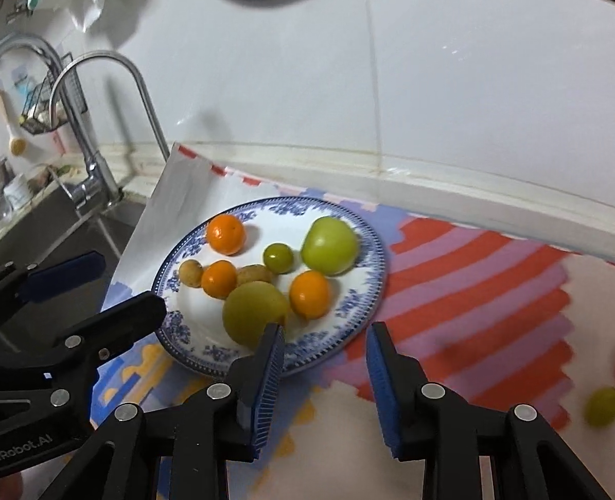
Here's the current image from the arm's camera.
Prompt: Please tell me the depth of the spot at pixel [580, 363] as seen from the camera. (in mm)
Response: around 162 millimetres

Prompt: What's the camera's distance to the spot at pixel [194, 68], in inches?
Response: around 13.5 inches

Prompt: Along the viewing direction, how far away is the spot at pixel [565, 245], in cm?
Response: around 23.3 centimetres

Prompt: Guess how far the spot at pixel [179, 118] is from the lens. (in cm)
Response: around 42.3 centimetres

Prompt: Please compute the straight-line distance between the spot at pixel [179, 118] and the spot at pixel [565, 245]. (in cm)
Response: around 52.1 centimetres

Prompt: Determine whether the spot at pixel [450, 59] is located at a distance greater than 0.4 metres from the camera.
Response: no

